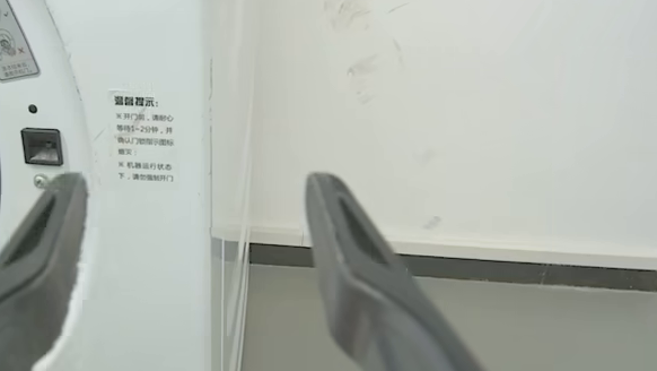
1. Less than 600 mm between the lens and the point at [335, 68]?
no
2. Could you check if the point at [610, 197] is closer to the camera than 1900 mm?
yes
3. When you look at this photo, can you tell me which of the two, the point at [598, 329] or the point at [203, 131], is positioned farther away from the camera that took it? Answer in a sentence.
The point at [598, 329] is more distant.
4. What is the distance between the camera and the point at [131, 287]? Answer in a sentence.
The point at [131, 287] sits about 313 mm away.
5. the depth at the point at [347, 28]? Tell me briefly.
Depth: 853 mm.
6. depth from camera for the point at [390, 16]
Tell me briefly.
Approximately 848 mm.
